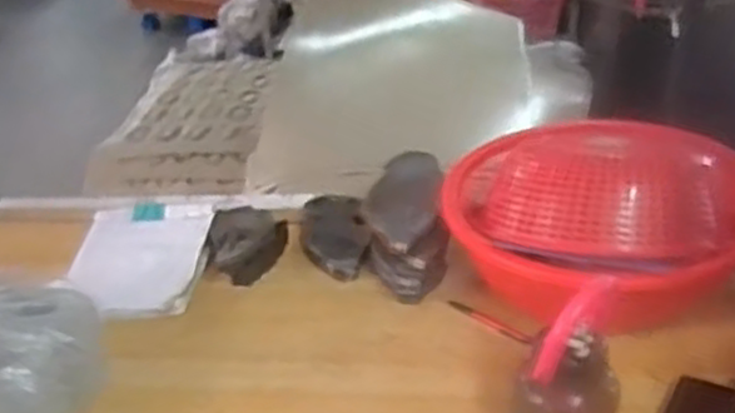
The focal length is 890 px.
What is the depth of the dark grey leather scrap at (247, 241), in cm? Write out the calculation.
Edges: (206, 243), (287, 243)
Physical span ≈ 12.0 cm
Apparent span = 287 - 206 = 81 px
Distance = focal length * physical span / apparent span = 890 * 12.0 / 81 = 131.9 cm
